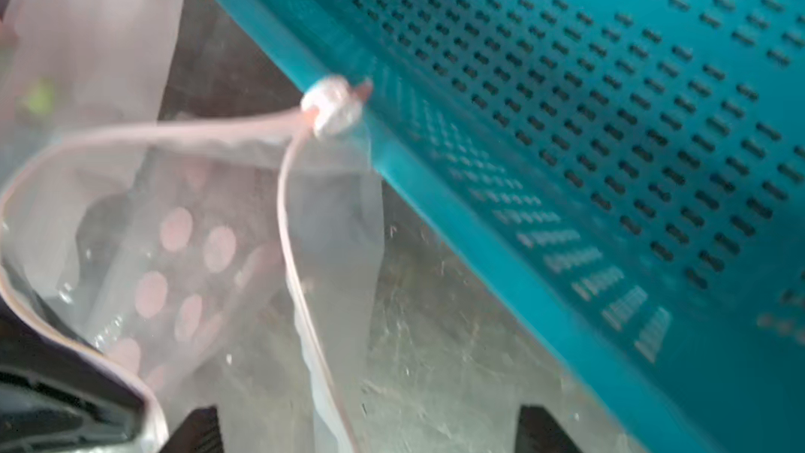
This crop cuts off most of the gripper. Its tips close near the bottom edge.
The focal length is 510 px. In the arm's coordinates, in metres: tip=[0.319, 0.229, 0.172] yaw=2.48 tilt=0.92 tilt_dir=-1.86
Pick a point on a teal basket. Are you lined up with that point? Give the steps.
Teal basket: at (762, 182)
Where the gripper would land if it went straight down: (520, 398)
Gap right in the image ≈ 0.107 m
Gap up in the image ≈ 0.078 m
Image right, in the arm's axes = (cos(yaw), sin(yaw)) = (cos(2.48), sin(2.48)) = (-0.789, 0.614)
Image up, in the arm's axes = (-sin(yaw), cos(yaw)) = (-0.614, -0.789)
Move = gap right × image right + gap up × image up = 0.107 × (-0.789, 0.614) + 0.078 × (-0.614, -0.789) = (-0.132, 0.004) m
Goal = tip + move = (0.319, 0.229) + (-0.132, 0.004) = (0.187, 0.233) m
Distance to move = √((-0.132)² + 0.004²) = 0.132 m
Lined up (within 0.02 m)? 0.132 ≥ 0.02, so no
